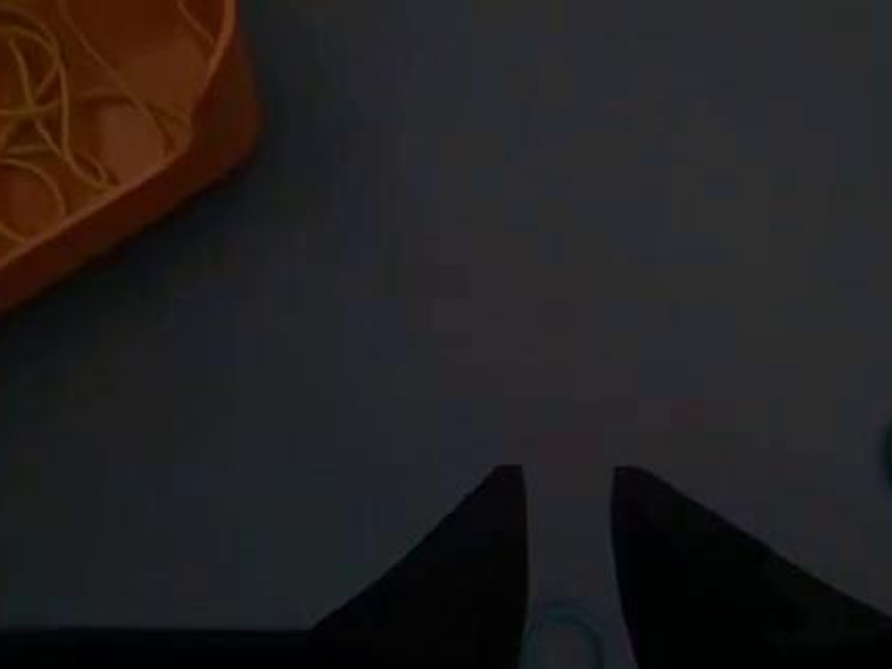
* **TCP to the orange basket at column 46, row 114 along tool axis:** 11.7 cm.
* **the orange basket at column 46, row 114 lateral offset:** 15.0 cm to the left.
